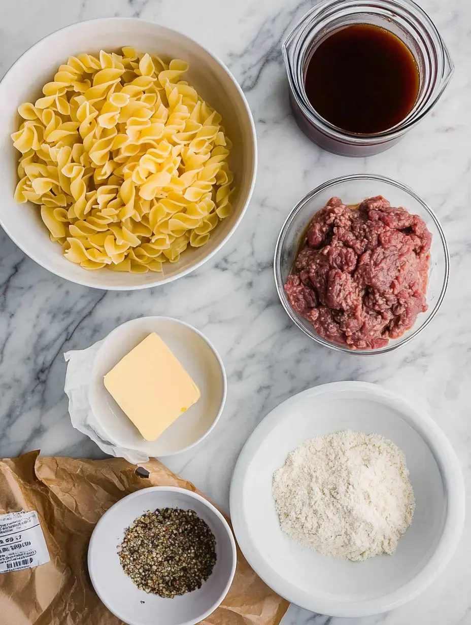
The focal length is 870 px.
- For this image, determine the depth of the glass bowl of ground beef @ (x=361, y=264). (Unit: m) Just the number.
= 0.629
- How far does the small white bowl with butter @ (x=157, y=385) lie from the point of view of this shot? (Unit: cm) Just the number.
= 66.8
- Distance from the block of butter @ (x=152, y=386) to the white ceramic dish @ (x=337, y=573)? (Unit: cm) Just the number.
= 21.0
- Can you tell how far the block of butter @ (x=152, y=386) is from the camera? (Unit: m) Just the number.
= 0.667
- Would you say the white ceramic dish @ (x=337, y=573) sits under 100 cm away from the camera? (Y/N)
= Y
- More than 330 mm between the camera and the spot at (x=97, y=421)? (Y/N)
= Y
